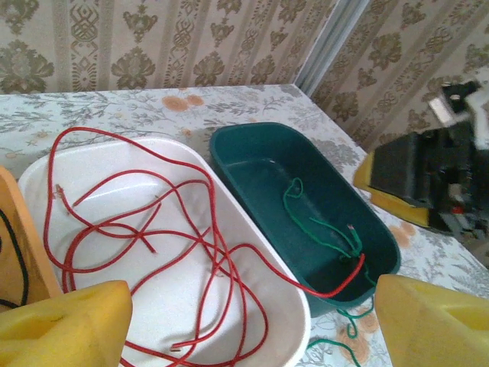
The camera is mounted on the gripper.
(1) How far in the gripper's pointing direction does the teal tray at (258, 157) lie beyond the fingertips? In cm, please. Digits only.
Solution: 34.6
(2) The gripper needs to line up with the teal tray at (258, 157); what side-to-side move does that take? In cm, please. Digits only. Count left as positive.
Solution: -1.4
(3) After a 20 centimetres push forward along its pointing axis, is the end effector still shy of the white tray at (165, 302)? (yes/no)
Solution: no
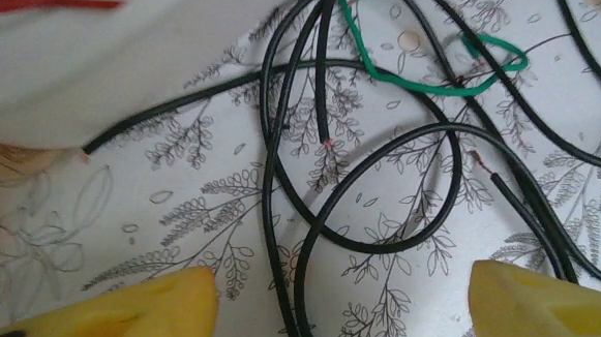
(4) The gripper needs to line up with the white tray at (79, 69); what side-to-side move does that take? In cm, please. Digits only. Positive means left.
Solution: 4.9
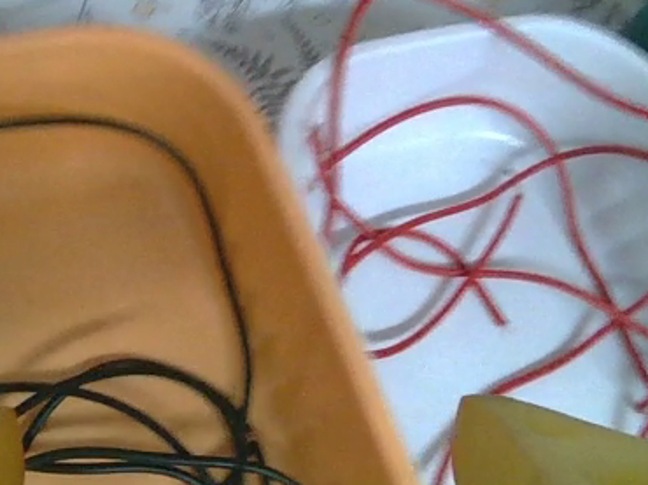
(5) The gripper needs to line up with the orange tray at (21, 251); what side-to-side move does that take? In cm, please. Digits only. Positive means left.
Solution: 7.2
